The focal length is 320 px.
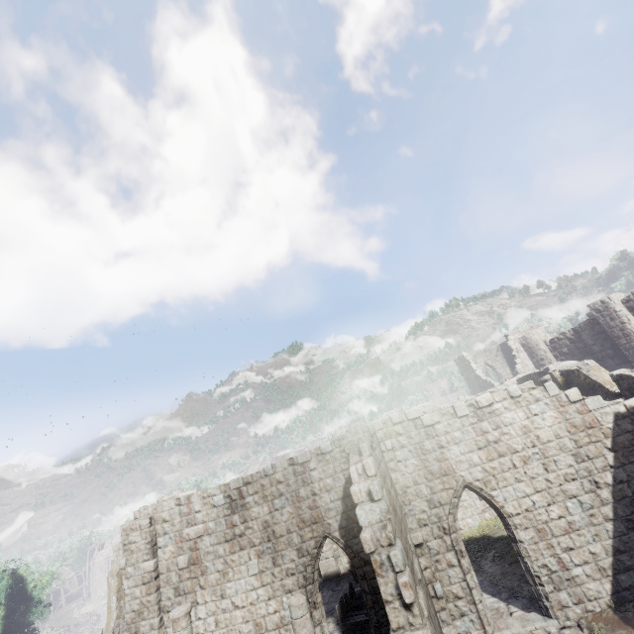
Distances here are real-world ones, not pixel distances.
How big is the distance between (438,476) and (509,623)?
4399 mm

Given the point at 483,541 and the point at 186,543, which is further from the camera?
the point at 483,541

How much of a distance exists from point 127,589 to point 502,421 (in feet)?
50.1

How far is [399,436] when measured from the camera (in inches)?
468

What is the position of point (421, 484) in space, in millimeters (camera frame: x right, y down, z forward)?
(3681, 5913, 11164)

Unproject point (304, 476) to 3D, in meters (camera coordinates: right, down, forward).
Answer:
(-0.48, 6.16, 12.20)

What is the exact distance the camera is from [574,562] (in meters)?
9.67

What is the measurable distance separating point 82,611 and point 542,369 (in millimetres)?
86234

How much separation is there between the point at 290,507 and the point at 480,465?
7041 millimetres

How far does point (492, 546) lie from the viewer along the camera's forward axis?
15344 mm

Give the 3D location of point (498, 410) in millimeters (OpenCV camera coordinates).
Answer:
(6532, 3364, 11391)

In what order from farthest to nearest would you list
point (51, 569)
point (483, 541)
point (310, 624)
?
1. point (51, 569)
2. point (483, 541)
3. point (310, 624)

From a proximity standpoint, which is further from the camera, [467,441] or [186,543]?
[186,543]

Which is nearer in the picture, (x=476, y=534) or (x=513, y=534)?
(x=513, y=534)

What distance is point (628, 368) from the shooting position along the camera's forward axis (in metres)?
17.5

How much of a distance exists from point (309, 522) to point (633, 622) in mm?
9274

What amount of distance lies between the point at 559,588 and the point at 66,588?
103632 millimetres

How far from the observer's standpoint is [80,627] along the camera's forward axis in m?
52.8

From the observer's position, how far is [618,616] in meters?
8.78

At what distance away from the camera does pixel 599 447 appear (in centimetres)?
1035

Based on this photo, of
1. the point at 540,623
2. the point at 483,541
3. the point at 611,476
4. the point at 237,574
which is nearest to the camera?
the point at 540,623

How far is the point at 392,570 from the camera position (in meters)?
6.54

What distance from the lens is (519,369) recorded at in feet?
88.4
